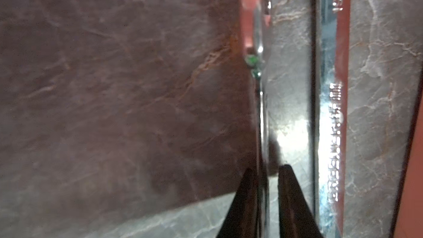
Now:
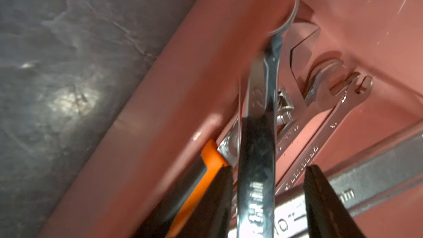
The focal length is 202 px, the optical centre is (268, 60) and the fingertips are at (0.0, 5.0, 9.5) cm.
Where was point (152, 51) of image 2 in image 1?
[420, 49]
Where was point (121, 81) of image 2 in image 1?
[408, 85]
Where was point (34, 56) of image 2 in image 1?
[362, 95]
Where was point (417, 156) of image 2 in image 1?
out of view
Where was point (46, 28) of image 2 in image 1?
[363, 72]
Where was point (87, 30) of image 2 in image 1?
[383, 59]
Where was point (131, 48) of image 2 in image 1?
[408, 55]
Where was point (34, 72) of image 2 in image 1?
[364, 107]
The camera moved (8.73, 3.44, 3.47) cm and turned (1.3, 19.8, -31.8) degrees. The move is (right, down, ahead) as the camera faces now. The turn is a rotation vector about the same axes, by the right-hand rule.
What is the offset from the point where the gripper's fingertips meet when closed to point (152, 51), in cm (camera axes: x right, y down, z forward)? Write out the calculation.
Match in image 1: (420, 49)
Lens distortion: small
Corrected for the turn = (420, 49) rotated by (-1.3, -19.8, 31.8) degrees = (319, 107)
Parallax in x = 319 - 152 = 167 px
Pixels from centre = 319 - 268 = 51 px
Depth = (focal length * move right - pixels from centre * move ahead) / parallax = (202 * 8.73 - 51 * 3.47) / 167 = (1763.46 - 176.97) / 167 = 1586.49 / 167 = 9.5 cm
Right of the camera = (x - centre x) * depth / focal length = (152 - 268) * 9.5 / 202 = -5.5 cm
Down from the camera = (y - centre y) * depth / focal length = (51 - 60) * 9.5 / 202 = -0.4 cm
Offset = (right, down, depth) - fingertips = (-5.5, -0.4, 9.5) - (0.0, 5.0, 9.5) = (-5.5, -5.4, 0.0) cm
Would closing now pinch that exact spot? no
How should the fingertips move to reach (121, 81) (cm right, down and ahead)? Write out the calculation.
Match in image 1: (408, 85)
Lens distortion: small
Corrected for the turn = (408, 85) rotated by (-1.3, -19.8, 31.8) degrees = (296, 129)
Parallax in x = 296 - 121 = 175 px
Pixels from centre = 296 - 268 = 28 px
Depth = (focal length * move right - pixels from centre * move ahead) / parallax = (202 * 8.73 - 28 * 3.47) / 175 = (1763.46 - 97.16) / 175 = 1666.3 / 175 = 9.5 cm
Right of the camera = (x - centre x) * depth / focal length = (121 - 268) * 9.5 / 202 = -6.9 cm
Down from the camera = (y - centre y) * depth / focal length = (81 - 60) * 9.5 / 202 = 1.0 cm
Offset = (right, down, depth) - fingertips = (-6.9, 1.0, 9.5) - (0.0, 5.0, 9.5) = (-6.9, -4.0, 0.0) cm
Would closing now pinch that exact spot? no
